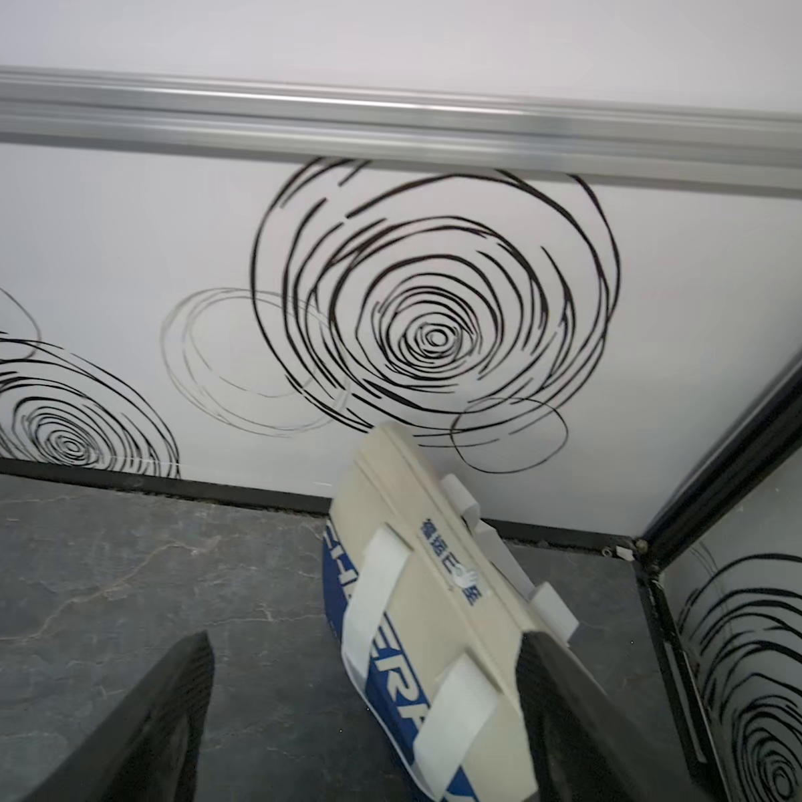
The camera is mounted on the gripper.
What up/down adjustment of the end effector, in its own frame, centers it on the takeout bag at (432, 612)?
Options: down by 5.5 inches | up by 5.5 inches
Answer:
down by 5.5 inches
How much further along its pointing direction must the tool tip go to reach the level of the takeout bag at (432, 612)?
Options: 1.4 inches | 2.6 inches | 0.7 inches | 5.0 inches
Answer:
5.0 inches
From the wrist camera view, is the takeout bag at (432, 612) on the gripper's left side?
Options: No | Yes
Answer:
No
